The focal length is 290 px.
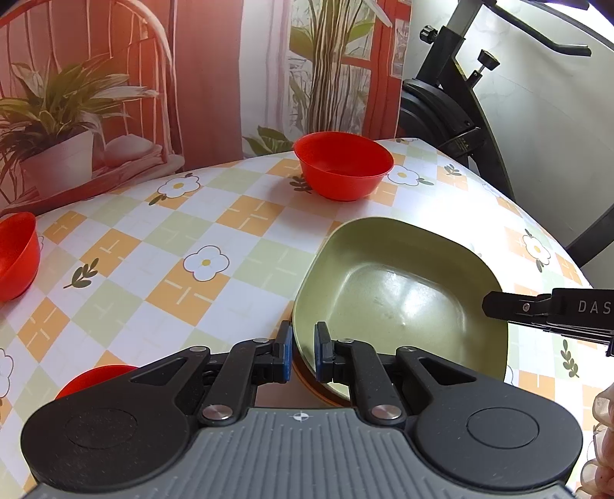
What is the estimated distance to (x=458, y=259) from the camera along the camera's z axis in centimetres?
19.3

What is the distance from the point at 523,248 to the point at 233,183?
397 mm

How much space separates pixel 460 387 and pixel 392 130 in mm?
702

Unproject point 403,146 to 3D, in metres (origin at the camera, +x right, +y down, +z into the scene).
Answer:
(0.185, -0.204, 0.466)

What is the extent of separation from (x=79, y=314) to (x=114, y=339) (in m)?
0.052

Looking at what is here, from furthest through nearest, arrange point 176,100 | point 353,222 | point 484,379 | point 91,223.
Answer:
point 176,100
point 91,223
point 353,222
point 484,379

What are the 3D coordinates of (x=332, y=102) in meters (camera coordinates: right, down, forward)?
(0.065, -0.325, 0.531)

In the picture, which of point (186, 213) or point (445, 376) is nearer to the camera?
point (445, 376)

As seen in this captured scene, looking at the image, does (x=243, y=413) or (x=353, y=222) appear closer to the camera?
(x=243, y=413)

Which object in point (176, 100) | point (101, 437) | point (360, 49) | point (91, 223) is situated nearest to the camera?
point (101, 437)

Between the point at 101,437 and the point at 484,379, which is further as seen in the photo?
the point at 484,379

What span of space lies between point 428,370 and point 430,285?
0.131 metres

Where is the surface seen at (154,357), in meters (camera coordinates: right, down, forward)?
(-0.111, 0.074, 0.189)

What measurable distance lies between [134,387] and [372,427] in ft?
0.204

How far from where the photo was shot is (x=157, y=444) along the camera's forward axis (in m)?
0.045

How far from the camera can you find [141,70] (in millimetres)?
308

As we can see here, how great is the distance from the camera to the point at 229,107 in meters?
0.441

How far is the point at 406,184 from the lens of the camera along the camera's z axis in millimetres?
371

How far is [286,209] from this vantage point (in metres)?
0.314

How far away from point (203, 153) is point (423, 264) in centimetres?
43.2

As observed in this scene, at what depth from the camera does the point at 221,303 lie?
0.227 m

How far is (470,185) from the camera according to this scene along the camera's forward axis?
15.67 inches

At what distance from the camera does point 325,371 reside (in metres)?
0.098
